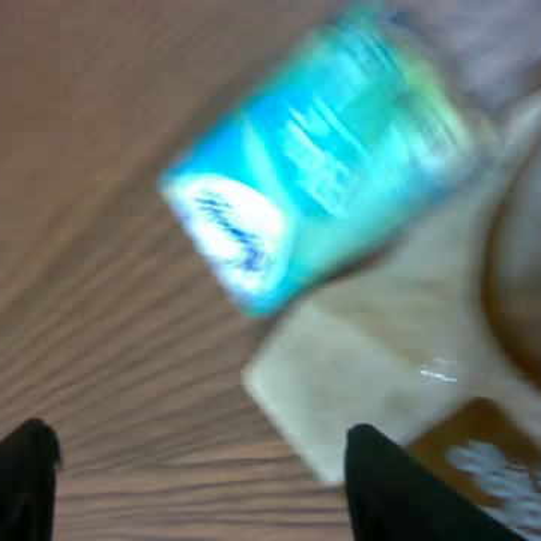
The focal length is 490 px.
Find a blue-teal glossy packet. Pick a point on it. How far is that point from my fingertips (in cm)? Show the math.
Where the fingertips would meet: at (211, 447), depth ≈ 9.5 cm
Blue-teal glossy packet: at (344, 148), depth ≈ 11.5 cm
Ahead = object depth − fingertip depth = 11.5 − 9.5 = 2.0 cm
Right of the fingertips ≈ 3.1 cm
Down from the fingertips ≈ -6.3 cm
Total distance = √(ahead² + right² + down²) = √(2.0² + 3.1² + (-6.3)²) = 7.3 cm
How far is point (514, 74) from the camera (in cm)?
11.7
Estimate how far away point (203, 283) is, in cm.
17.9
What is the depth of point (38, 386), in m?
0.246
